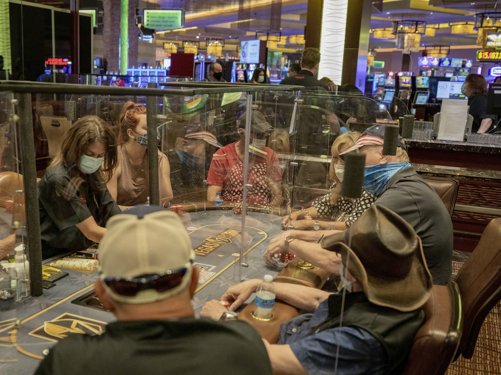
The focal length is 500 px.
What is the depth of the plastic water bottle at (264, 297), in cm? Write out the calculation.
Endpoints: (269, 274), (261, 320)
Real size ≈ 17.4 cm
Size in pixels = sqrt((269 - 261)^2 + (320 - 274)^2) = 47 px
Distance = focal length * real size / size in pixels = 500 * 17.4 / 47 = 185.1 cm
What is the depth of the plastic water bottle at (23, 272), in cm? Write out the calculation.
Endpoints: (20, 244), (23, 300)
Real size ≈ 20.7 cm
Size in pixels = sqrt((23 - 20)^2 + (300 - 244)^2) = 56 px
Distance = focal length * real size / size in pixels = 500 * 20.7 / 56 = 184.8 cm
